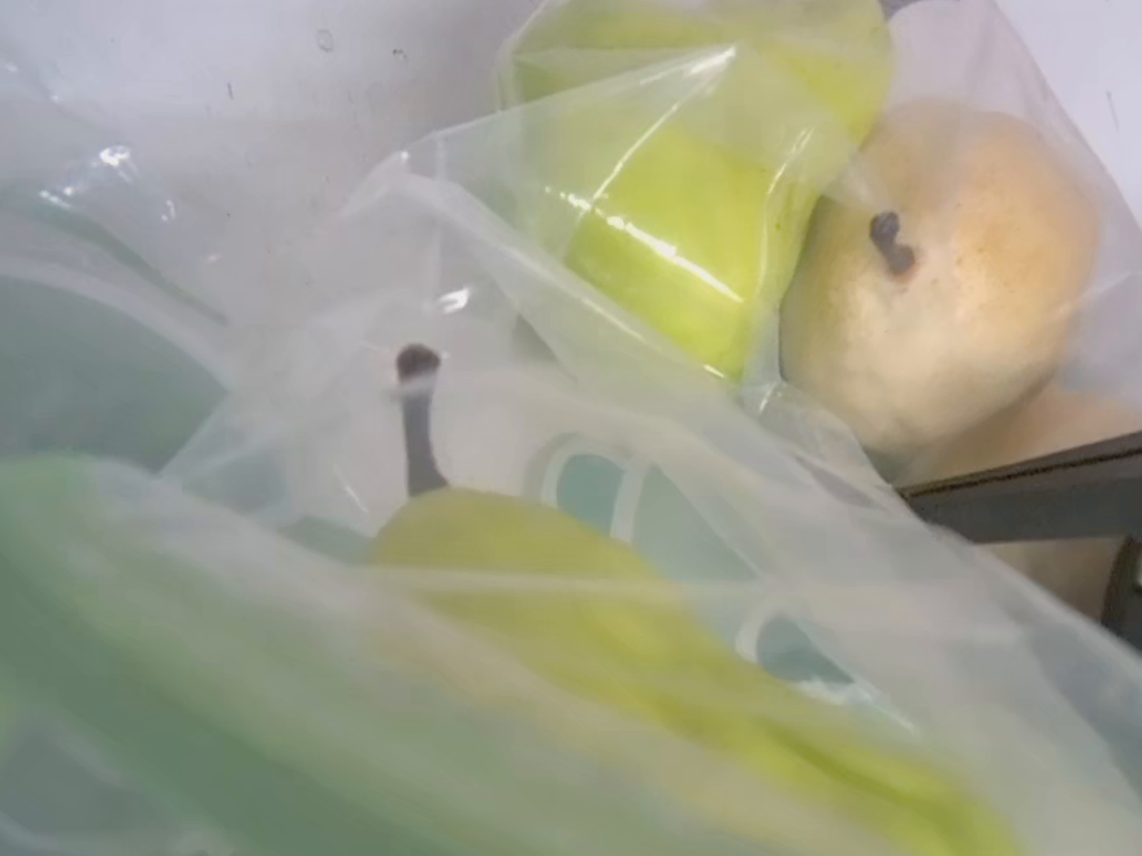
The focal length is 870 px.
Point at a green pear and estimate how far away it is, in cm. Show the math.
Position in the image: (682, 165)
Endpoints: (555, 5), (840, 172)
Size in pixels = √((840 - 555)² + (172 - 5)²) = 330 px
Actual size ≈ 6.4 cm
Distance from the camera = focal length · actual size / size in pixels = 870 · 6.4 / 330 = 16.9 cm
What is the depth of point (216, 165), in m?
0.172
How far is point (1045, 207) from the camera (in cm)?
19.4
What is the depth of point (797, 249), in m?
0.180
